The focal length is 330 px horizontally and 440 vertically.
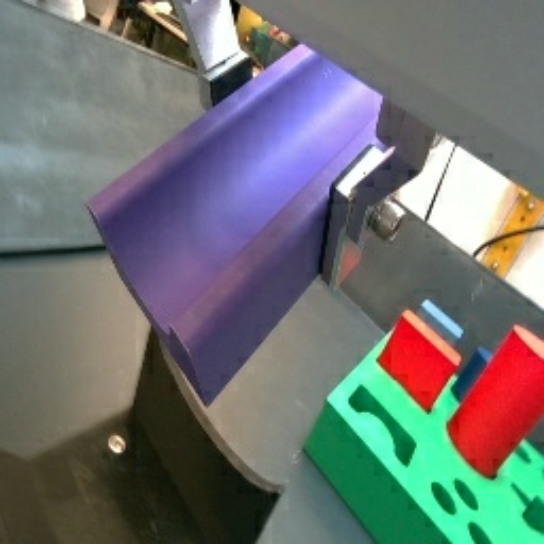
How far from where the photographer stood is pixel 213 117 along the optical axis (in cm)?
12.1

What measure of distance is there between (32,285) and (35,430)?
121 mm

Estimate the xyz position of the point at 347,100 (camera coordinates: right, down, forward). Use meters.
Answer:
(0.032, -0.050, 0.129)

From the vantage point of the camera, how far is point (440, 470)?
28.8 centimetres

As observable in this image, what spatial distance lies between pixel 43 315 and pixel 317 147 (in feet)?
0.890

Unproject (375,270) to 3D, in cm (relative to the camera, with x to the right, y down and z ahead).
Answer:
(18.6, -0.1, 56.5)

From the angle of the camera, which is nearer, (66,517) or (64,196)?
(66,517)

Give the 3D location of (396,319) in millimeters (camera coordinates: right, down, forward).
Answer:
(214, 59, 543)

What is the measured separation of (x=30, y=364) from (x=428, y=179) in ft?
2.002

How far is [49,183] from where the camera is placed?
33.9 centimetres

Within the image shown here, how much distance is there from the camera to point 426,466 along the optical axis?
0.927 feet

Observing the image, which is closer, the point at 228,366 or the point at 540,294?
the point at 228,366

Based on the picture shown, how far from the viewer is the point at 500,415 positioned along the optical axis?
293 millimetres

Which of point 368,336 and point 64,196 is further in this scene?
point 368,336

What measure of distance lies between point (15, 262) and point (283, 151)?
308 mm

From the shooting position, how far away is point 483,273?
19.34 inches

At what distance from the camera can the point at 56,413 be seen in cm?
23.1

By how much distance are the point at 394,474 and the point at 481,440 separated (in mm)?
108

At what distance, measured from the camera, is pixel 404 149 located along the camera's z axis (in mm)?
94

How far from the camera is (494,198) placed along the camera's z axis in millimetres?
536

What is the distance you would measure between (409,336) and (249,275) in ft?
0.995

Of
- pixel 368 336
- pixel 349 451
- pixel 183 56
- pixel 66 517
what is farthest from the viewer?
pixel 183 56

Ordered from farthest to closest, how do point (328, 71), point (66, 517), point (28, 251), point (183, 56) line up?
point (183, 56), point (28, 251), point (66, 517), point (328, 71)
